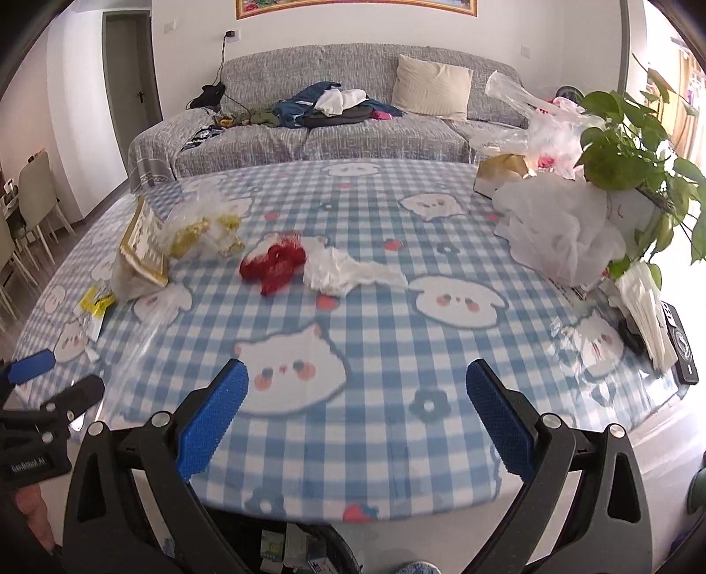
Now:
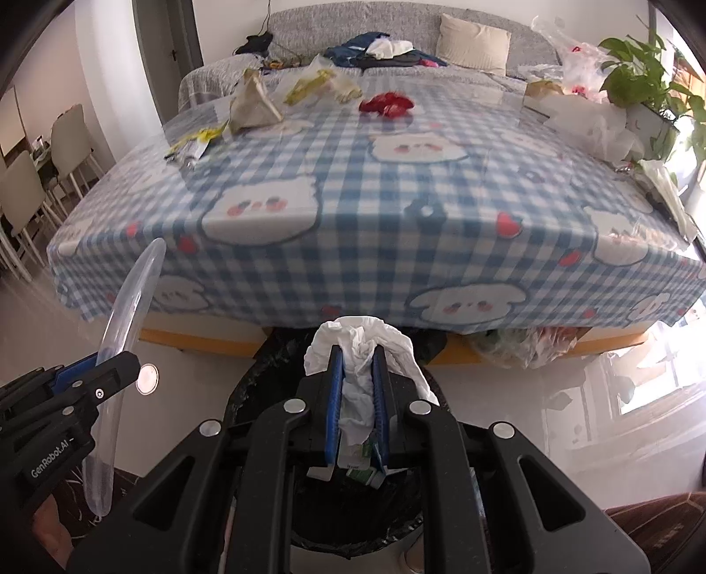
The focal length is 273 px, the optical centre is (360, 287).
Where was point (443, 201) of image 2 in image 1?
[286, 492]
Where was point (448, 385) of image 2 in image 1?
hidden
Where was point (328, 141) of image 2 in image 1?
[194, 354]
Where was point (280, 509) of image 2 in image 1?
on the gripper
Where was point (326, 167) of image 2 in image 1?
hidden
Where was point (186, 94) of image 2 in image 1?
[134, 159]
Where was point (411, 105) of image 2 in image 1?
[303, 257]
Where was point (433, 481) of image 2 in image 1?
on the gripper
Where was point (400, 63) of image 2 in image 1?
[349, 119]
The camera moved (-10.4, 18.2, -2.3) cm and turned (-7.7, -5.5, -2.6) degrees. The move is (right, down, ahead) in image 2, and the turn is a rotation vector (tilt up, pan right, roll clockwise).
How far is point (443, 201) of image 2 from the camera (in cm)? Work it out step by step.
In image 1: (286, 492)
Lens distortion: too large to triangulate
Estimated depth ≈ 18.9 cm
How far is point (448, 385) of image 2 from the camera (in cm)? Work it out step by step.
In image 1: hidden, so can't triangulate
Estimated depth ≈ 55.8 cm
